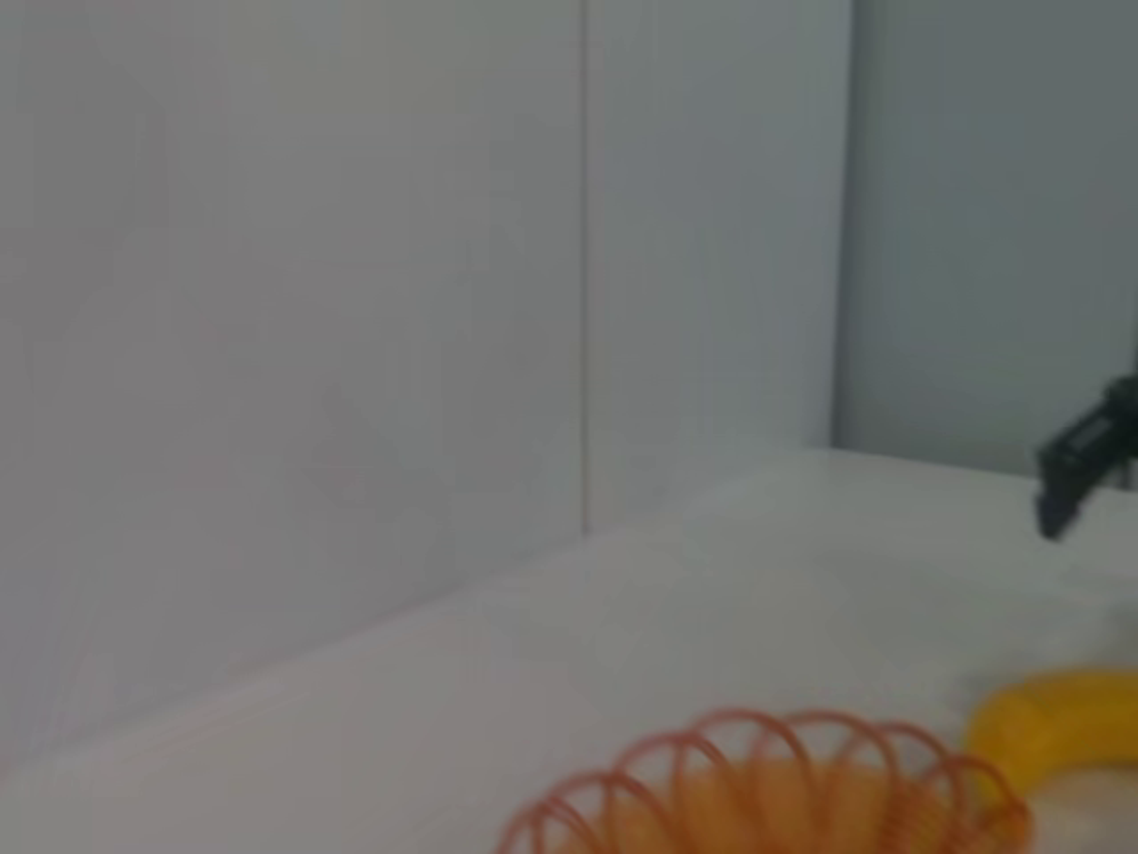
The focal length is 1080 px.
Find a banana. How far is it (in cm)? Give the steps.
Location: (1053, 725)
Edge pixels: (1042, 675), (1069, 769)
Apparent span = sqrt((1069 - 1042)**2 + (769 - 675)**2) = 98 px
Physical span ~ 3.8 cm
Distance = focal length * physical span / apparent span = 1080 * 3.8 / 98 = 41.9 cm
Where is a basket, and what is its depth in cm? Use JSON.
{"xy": [749, 781], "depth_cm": 37.5}
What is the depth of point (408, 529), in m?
0.602
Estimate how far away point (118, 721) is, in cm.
48.4
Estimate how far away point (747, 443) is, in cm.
88.6
